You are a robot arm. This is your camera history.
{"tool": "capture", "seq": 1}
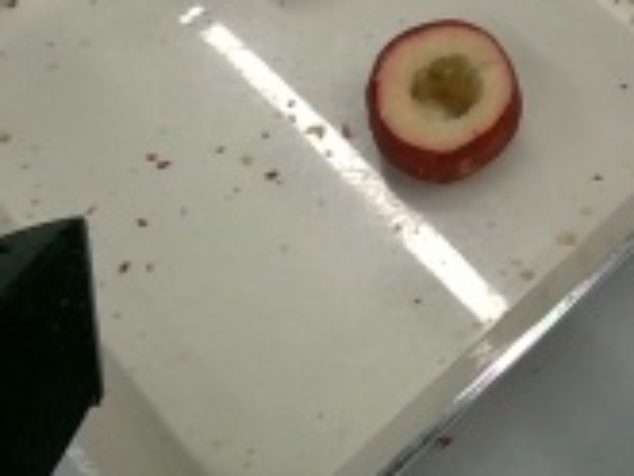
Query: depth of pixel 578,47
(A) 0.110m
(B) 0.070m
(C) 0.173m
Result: (C)
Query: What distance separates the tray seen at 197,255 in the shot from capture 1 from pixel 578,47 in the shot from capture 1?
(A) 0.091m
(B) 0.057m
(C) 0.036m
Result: (A)
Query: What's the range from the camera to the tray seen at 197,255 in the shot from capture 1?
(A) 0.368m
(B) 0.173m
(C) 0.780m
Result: (B)
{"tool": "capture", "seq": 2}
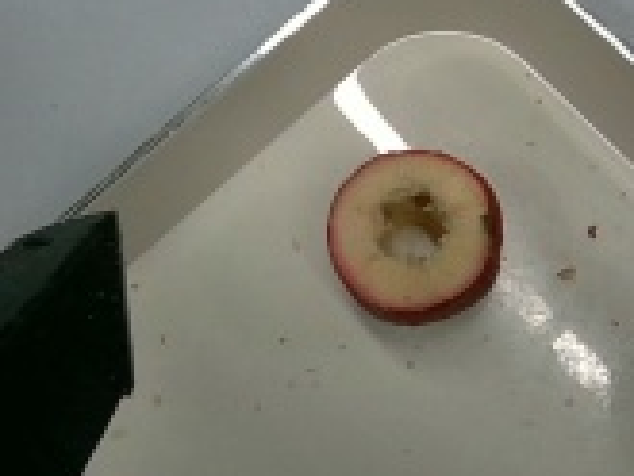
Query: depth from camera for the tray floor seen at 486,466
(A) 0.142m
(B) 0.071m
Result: (A)
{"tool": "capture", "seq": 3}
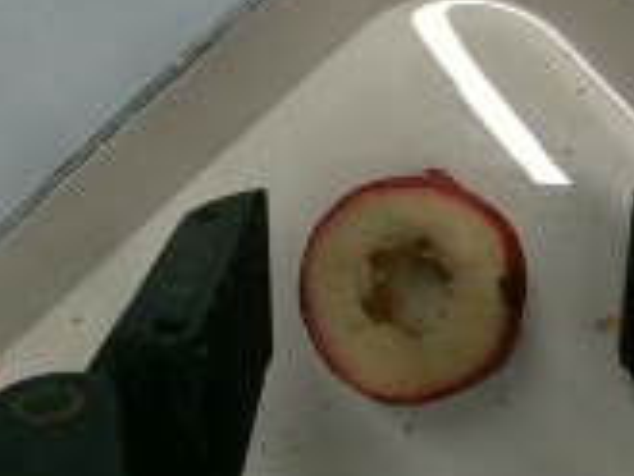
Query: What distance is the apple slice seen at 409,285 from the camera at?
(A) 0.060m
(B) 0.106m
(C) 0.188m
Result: (B)
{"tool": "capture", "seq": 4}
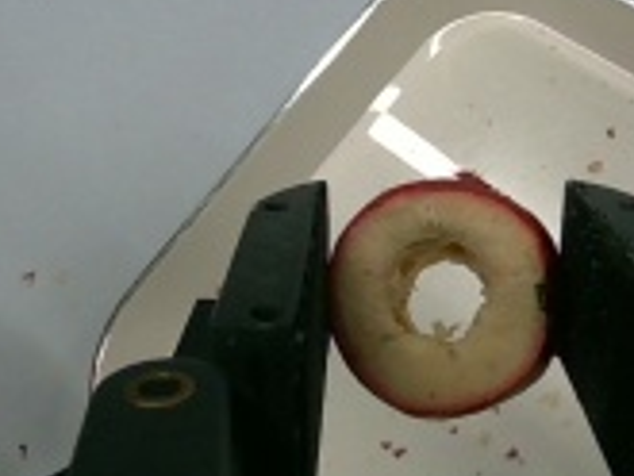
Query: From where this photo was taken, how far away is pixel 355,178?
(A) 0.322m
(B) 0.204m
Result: (B)
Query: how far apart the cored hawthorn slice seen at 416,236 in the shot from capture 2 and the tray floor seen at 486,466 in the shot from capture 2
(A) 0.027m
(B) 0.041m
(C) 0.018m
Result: (B)
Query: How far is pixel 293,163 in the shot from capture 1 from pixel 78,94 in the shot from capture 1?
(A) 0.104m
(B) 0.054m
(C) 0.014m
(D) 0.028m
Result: (B)
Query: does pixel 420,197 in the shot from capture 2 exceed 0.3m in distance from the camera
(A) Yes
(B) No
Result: (B)
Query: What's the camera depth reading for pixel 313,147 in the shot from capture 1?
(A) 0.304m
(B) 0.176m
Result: (B)
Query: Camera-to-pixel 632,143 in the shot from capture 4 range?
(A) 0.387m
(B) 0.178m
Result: (B)
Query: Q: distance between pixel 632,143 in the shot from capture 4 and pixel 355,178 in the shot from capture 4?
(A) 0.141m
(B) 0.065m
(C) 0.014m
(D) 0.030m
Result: (B)
